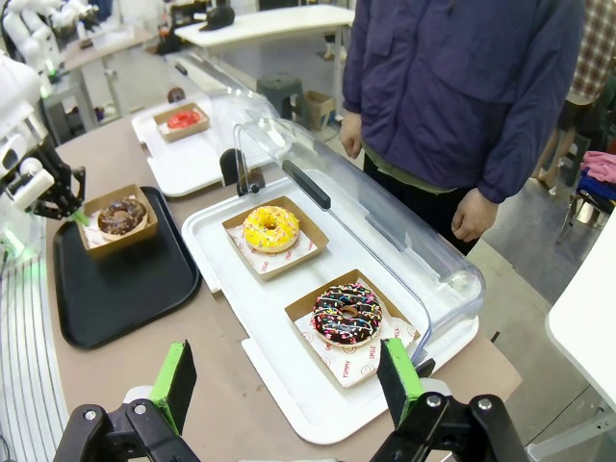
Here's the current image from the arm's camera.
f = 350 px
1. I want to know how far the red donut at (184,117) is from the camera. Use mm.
884 millimetres.
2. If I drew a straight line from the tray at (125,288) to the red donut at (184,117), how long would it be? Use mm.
545 millimetres.
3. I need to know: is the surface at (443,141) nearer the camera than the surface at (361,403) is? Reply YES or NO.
NO.
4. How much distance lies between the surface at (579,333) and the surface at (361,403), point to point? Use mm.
394 millimetres.
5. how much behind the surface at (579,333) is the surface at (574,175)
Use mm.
1591 millimetres.
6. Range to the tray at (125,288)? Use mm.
536 millimetres.
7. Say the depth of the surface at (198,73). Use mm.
689 millimetres.
